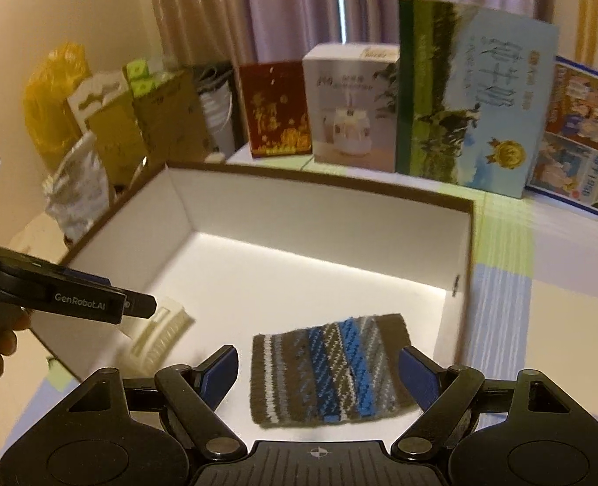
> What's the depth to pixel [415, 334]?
0.284 meters
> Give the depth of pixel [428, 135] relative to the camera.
0.414 meters
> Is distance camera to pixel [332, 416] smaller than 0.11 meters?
no
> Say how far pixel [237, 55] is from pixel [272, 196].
1.325 meters
